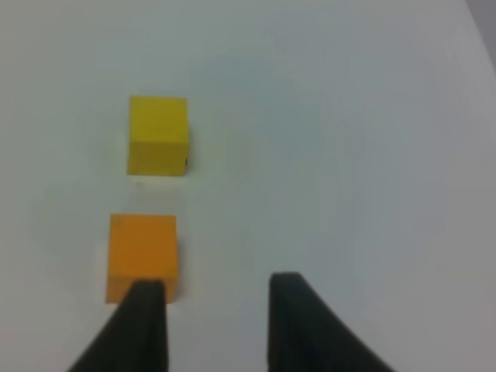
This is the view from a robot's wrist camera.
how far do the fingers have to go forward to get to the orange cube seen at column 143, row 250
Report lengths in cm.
20.7 cm
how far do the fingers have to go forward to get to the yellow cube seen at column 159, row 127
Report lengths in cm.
28.5 cm
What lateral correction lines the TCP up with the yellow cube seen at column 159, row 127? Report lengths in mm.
left by 15 mm
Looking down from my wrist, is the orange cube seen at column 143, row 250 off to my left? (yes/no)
yes
